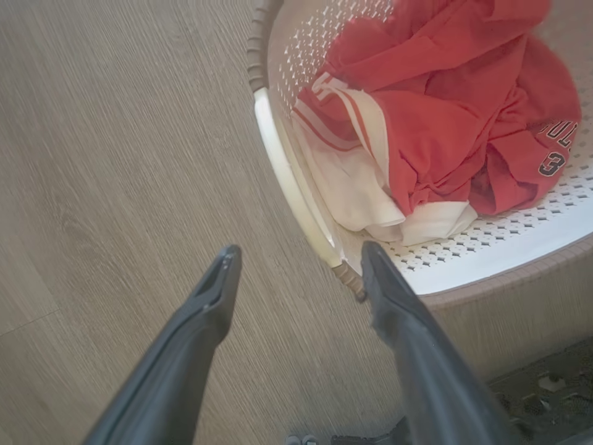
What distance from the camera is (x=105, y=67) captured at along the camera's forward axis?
1.061 feet

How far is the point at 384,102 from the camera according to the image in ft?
0.786

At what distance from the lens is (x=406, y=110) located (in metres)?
0.237

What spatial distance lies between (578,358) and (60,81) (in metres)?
0.659

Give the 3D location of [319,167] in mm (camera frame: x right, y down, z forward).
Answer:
(21, -52, 280)

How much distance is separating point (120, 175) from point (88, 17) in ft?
0.564

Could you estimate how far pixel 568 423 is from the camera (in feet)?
0.863

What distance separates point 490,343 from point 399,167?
28.8 cm

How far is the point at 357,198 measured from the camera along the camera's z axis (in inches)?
10.61

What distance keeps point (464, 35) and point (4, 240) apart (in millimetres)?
525

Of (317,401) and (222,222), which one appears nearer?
(222,222)

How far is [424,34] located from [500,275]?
186 millimetres

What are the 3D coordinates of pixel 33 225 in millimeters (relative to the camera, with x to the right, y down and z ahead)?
(-308, 3, 358)

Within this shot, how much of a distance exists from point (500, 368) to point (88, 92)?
58.8cm

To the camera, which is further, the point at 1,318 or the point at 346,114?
the point at 1,318

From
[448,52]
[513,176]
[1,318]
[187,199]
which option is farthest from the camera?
[1,318]

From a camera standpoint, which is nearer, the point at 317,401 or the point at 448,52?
the point at 448,52

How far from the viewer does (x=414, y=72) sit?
0.759 feet

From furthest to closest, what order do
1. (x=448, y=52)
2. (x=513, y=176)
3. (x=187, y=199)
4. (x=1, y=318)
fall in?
(x=1, y=318)
(x=187, y=199)
(x=513, y=176)
(x=448, y=52)

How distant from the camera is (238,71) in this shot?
31.8 centimetres

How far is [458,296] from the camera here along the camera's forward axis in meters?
0.189

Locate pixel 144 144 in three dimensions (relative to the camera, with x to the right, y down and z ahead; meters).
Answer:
(-0.167, -0.086, 0.334)

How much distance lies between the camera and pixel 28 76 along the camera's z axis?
0.330m
